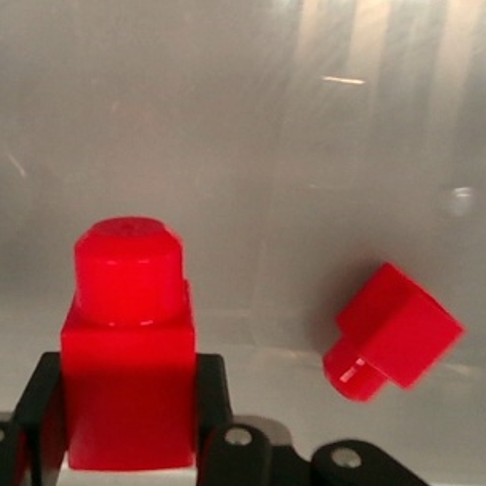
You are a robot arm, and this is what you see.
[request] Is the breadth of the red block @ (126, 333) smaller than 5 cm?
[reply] yes
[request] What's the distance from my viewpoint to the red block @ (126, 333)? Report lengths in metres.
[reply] 0.137 m
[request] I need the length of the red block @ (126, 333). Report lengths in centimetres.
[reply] 5.9 cm
